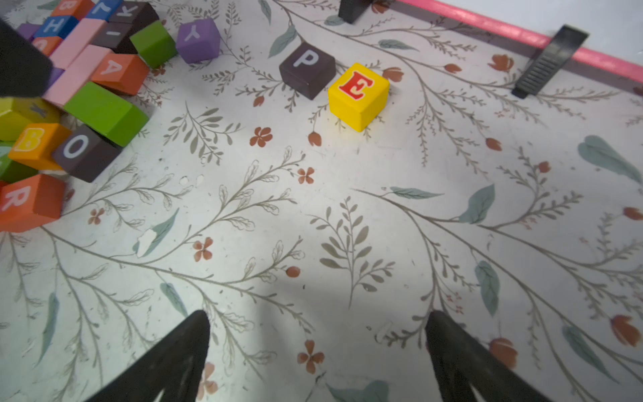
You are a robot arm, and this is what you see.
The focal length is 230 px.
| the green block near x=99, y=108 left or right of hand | left |
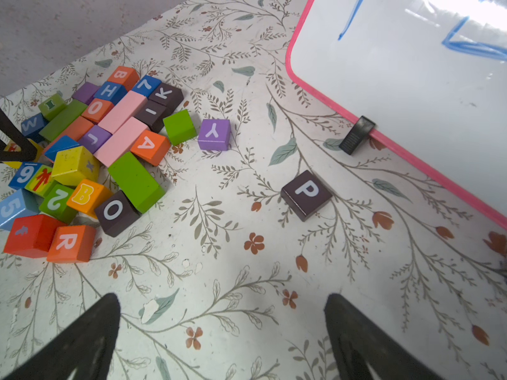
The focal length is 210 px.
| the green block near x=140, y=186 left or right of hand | left |
